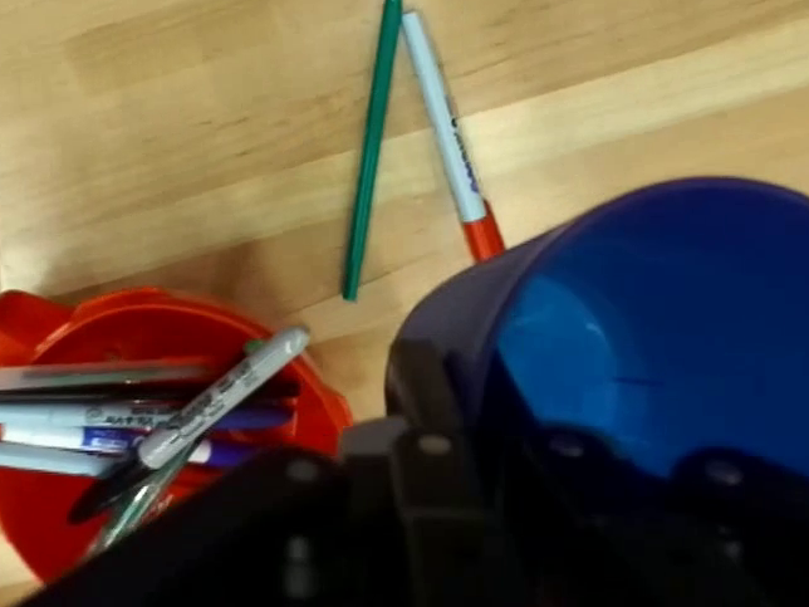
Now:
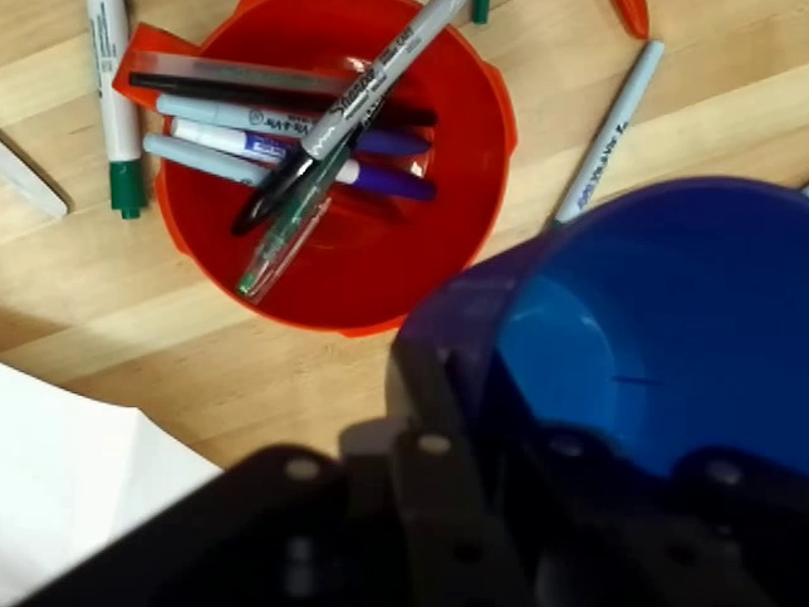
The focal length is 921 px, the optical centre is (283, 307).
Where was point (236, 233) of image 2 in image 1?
[73, 521]
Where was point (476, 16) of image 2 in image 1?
[346, 292]
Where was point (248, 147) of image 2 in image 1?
[86, 442]
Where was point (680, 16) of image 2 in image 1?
hidden
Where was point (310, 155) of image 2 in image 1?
[147, 464]
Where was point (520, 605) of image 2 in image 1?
on the gripper
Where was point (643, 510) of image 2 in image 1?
on the gripper
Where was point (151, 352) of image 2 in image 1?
out of view
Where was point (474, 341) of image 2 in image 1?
on the gripper
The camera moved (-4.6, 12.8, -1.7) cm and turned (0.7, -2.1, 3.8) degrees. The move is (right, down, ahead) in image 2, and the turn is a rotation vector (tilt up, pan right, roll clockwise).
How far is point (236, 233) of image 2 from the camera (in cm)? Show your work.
Same point in image 1: (73, 521)
Lens distortion: small
Corrected for the turn = (73, 521) rotated by (-0.7, 2.1, -3.8) degrees = (123, 544)
Shift in y = 544 - 233 = 311 px
Pixels from centre = 544 - 307 = 237 px
Depth = (focal length * move down - pixels from centre * move ahead) / shift = (921 * 12.8 - 237 * (-1.7)) / 311 = (11788.8 - (-402.9)) / 311 = 12191.7 / 311 = 39.2 cm
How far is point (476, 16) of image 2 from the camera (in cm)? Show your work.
Same point in image 1: (346, 292)
Lens distortion: small
Corrected for the turn = (346, 292) rotated by (-0.7, 2.1, -3.8) degrees = (379, 298)
Shift in y = 298 - 16 = 282 px
Pixels from centre = 298 - 307 = -9 px
Depth = (focal length * move down - pixels from centre * move ahead) / shift = (921 * 12.8 - (-9) * (-1.7)) / 282 = (11788.8 - 15.3) / 282 = 11773.5 / 282 = 41.8 cm
